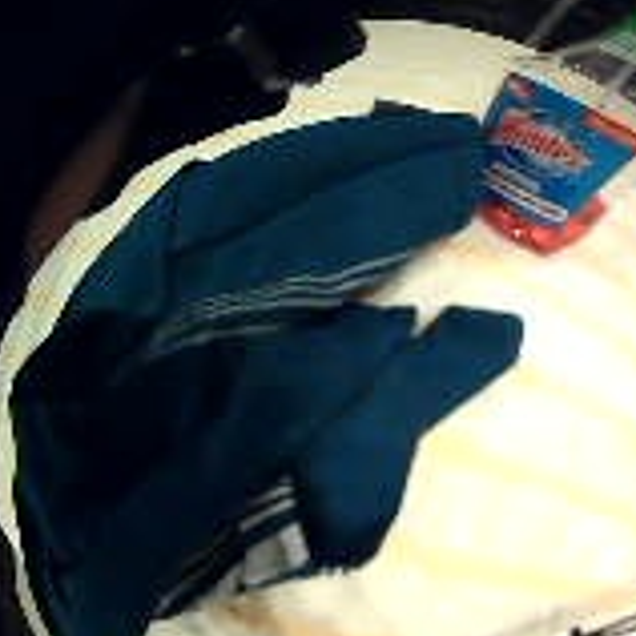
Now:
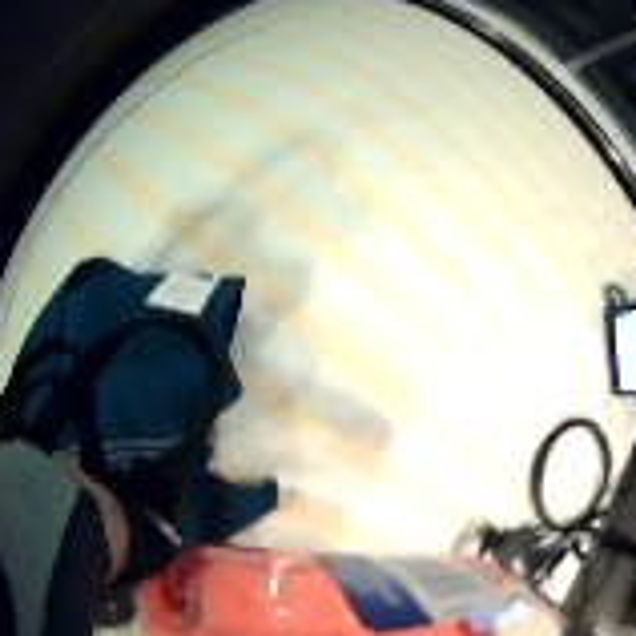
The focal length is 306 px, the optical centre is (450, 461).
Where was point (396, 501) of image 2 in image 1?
[632, 367]
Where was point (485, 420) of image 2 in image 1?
out of view
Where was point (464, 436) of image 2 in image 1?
out of view
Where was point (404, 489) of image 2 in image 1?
[635, 354]
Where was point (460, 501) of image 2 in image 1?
out of view
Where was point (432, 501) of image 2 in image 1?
out of view
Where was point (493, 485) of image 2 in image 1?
out of view
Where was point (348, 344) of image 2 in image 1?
hidden
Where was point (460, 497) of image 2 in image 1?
out of view
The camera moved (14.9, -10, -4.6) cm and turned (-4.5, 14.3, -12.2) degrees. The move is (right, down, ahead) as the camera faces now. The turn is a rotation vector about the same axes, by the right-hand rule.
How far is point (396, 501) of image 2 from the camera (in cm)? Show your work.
Match in image 1: (632, 367)
Lens distortion: too large to triangulate
Depth: about 27.8 cm
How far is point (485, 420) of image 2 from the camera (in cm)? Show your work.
Match in image 1: out of view, so can't triangulate
Depth: about 30.6 cm
